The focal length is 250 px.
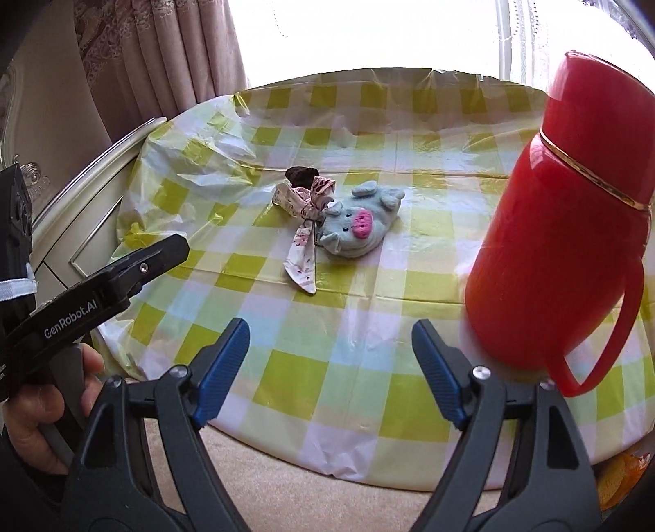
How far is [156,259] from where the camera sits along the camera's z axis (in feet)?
0.389

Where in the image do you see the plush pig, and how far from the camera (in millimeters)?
(356, 224), 270 millimeters

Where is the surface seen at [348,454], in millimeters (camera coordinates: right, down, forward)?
(14, 153, 147)

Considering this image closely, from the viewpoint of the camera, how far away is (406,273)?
10.15 inches

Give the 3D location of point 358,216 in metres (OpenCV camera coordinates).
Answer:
(0.031, -0.043, 0.277)

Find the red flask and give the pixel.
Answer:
[561, 228]

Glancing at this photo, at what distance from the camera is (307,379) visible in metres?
0.199

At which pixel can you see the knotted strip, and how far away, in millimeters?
(303,233), 305 millimeters

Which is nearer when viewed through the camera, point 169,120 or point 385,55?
point 169,120

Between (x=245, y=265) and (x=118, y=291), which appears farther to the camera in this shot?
(x=245, y=265)

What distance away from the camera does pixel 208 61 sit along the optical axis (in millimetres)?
402

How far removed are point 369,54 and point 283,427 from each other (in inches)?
28.33

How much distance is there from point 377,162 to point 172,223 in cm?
38.0

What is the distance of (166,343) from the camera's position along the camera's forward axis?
242 millimetres

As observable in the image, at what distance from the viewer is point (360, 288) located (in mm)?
255

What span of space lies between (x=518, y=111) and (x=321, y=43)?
481 mm

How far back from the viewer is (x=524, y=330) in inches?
5.10

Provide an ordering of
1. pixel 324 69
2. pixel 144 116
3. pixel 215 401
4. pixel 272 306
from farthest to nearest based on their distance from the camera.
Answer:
pixel 324 69 > pixel 144 116 > pixel 272 306 > pixel 215 401

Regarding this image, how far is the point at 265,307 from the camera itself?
0.260 metres

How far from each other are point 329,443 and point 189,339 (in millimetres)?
189
